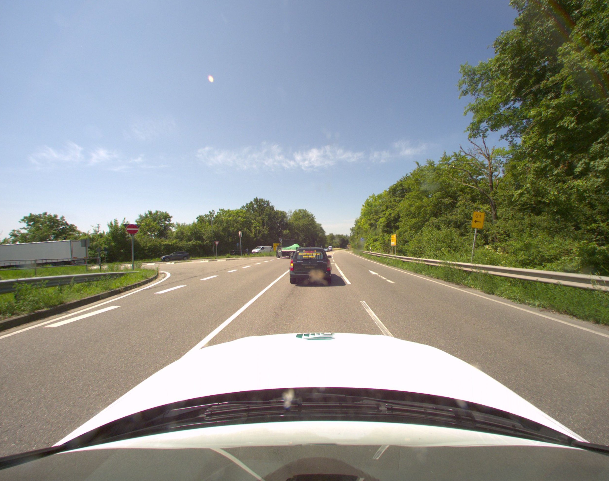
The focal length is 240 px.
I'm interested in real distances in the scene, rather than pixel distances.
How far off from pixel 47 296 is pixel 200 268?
462 inches

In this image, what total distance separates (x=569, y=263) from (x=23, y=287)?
51.1 feet

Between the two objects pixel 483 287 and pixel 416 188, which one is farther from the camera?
pixel 416 188

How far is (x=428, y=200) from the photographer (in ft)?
60.9

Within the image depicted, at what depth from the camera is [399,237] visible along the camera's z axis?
2416cm

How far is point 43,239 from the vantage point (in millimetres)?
41120

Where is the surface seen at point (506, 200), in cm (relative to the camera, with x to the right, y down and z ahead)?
(1141, -224, 1302)

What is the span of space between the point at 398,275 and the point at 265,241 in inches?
2039

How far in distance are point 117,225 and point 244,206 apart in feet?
101

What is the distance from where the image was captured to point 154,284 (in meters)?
9.74

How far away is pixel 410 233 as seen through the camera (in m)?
20.3

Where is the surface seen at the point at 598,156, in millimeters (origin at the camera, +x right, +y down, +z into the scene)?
(7888, -2226, 6130)

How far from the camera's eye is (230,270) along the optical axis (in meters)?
15.1

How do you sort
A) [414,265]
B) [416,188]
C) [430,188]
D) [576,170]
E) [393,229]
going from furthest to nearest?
[393,229], [416,188], [430,188], [414,265], [576,170]

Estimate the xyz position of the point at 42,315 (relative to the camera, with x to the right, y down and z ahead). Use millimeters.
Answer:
(-5825, 1651, 5469)

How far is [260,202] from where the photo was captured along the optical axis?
221 feet

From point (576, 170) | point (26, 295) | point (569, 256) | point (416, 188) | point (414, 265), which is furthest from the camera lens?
point (416, 188)

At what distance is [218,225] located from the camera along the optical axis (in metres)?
51.0

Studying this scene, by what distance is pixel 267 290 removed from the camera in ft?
26.2

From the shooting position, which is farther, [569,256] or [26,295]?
[569,256]

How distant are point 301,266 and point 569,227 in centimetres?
1126

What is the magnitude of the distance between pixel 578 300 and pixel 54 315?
11.3 meters

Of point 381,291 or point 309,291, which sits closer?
point 381,291
